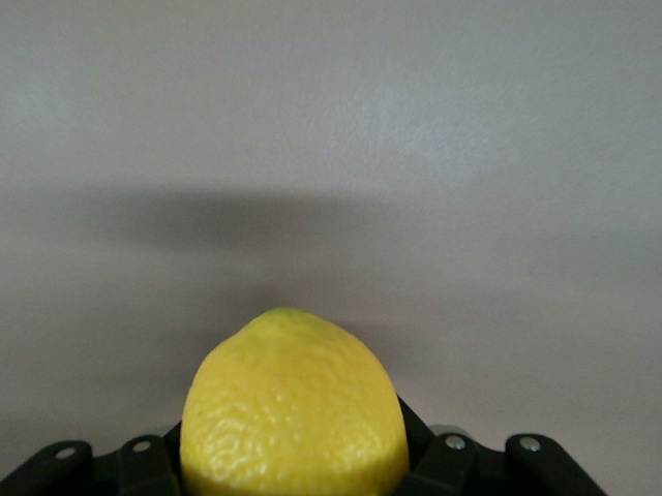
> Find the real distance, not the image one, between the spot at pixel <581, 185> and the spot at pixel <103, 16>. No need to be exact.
27 cm
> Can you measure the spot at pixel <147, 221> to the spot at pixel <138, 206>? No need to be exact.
1 cm
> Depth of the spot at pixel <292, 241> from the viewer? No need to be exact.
23 cm
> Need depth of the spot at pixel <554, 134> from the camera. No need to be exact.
21 cm
